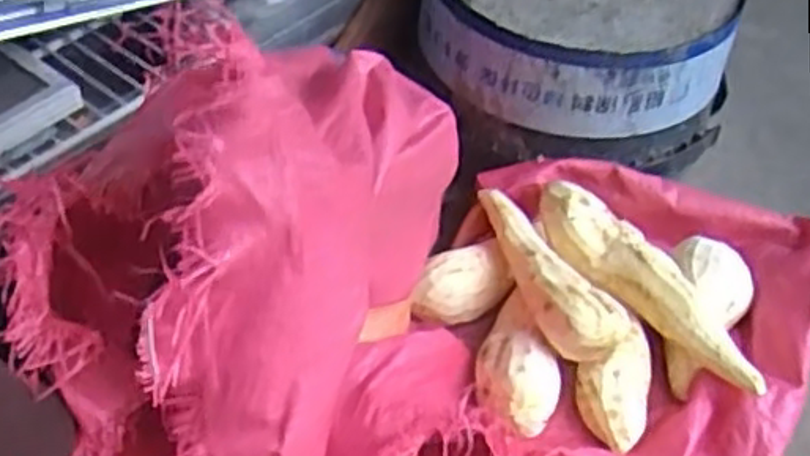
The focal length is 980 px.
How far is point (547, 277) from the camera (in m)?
0.88
